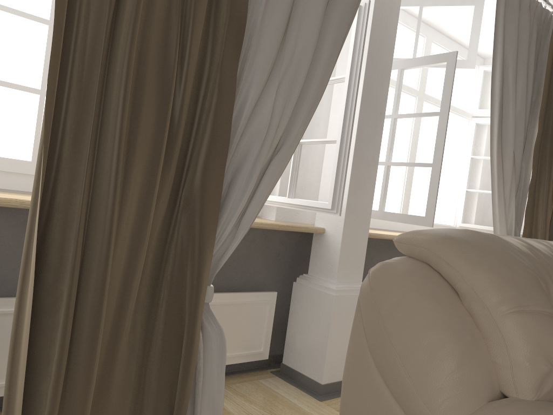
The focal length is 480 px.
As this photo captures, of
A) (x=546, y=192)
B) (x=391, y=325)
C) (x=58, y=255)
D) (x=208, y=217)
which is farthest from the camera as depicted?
(x=546, y=192)

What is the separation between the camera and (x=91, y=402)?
116 cm

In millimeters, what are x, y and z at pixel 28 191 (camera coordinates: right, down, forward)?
(-979, -62, 1894)

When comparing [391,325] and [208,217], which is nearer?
[391,325]

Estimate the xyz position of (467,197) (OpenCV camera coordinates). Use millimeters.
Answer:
(1578, -85, 3967)

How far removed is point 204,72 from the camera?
1400mm

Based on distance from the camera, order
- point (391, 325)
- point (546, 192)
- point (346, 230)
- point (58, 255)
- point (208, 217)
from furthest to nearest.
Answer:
point (546, 192), point (346, 230), point (208, 217), point (391, 325), point (58, 255)

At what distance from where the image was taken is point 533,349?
3.56ft

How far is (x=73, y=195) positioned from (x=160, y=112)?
30 centimetres

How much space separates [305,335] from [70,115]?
1676mm

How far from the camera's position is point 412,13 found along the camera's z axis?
3.28 metres

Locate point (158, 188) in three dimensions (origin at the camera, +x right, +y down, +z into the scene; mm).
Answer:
(-313, -50, 1268)

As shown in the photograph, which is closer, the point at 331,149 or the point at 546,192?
the point at 331,149

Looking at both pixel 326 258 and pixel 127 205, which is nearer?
pixel 127 205

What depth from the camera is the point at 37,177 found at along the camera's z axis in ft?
3.64

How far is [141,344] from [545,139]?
2441mm

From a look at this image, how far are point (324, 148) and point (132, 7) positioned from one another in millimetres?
1716

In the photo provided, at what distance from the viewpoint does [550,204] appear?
267cm

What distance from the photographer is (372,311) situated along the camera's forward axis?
1269 millimetres

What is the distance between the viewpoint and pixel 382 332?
4.01ft

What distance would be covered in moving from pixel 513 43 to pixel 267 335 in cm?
198

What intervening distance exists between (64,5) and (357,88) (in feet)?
4.08

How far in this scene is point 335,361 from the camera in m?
2.35
